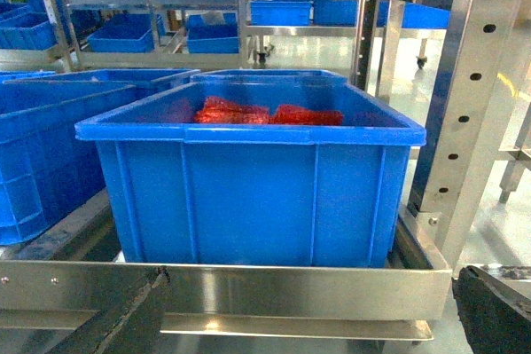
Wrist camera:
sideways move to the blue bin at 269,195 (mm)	20 to the left
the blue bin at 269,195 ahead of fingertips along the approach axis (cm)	24.9
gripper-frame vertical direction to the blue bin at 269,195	down
